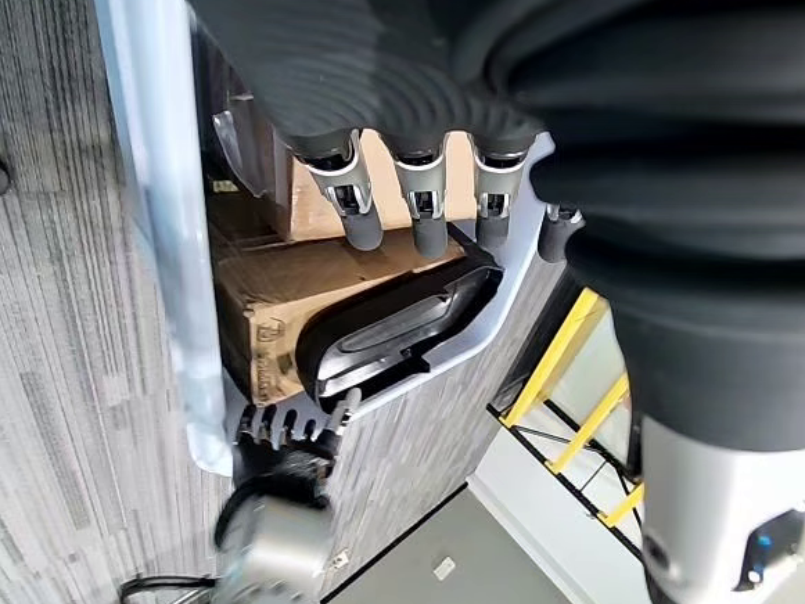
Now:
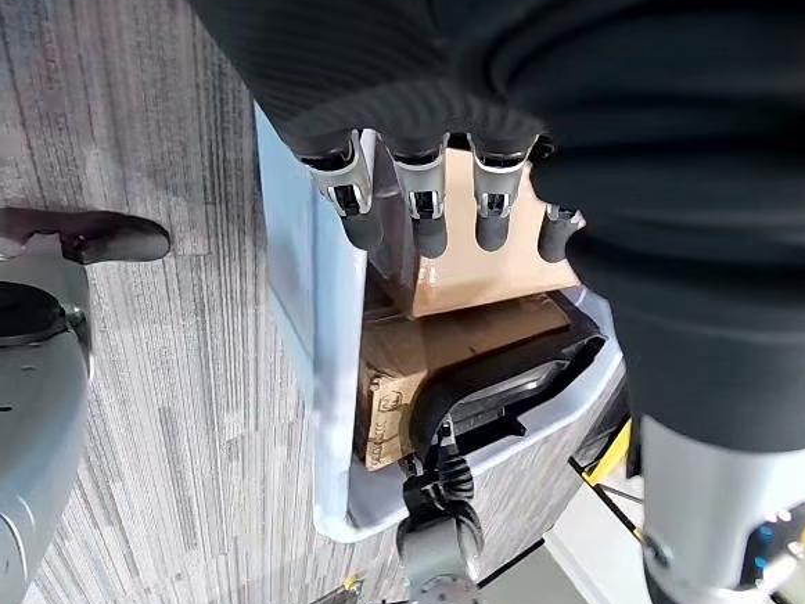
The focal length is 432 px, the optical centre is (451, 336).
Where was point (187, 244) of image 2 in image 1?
[32, 179]
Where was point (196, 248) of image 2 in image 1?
[43, 184]
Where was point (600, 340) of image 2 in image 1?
[498, 272]
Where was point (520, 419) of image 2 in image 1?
[424, 357]
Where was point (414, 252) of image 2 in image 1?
[287, 164]
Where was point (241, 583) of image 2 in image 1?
[149, 558]
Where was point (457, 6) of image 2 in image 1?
on the gripper
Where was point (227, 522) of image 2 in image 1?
[123, 495]
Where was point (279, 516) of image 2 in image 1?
[184, 484]
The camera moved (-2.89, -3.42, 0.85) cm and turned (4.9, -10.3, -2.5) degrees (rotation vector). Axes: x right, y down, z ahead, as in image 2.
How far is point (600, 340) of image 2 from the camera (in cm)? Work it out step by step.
Same point in image 1: (498, 272)
Lens distortion: small
Corrected for the turn = (498, 272) rotated by (-4.9, 10.3, 2.5) degrees = (580, 312)
Shift in y = 312 - 340 = -28 px
Pixels from centre = 312 - 336 = -24 px
Depth = (focal length * move down - pixels from centre * move ahead) / shift = (432 * (-3.42) - (-24) * 0.85) / (-28) = (-1477.44 - (-20.4)) / (-28) = -1457.04 / (-28) = 52.0 cm
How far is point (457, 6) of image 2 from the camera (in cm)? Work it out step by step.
Same point in image 1: it moves with the camera, so can't triangulate
Estimated depth ≈ 5.3 cm
